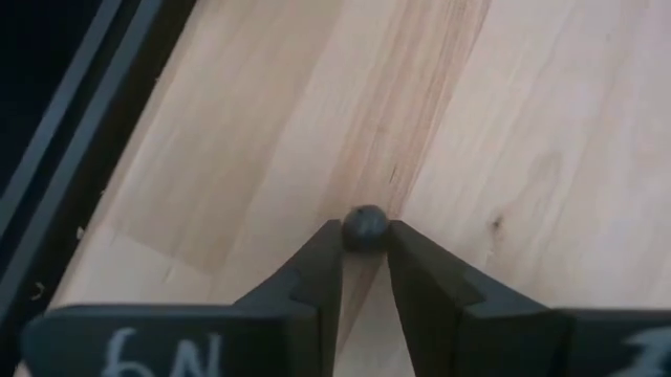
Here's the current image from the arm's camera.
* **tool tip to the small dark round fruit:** 1.0 cm
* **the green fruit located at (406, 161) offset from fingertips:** no green fruit visible
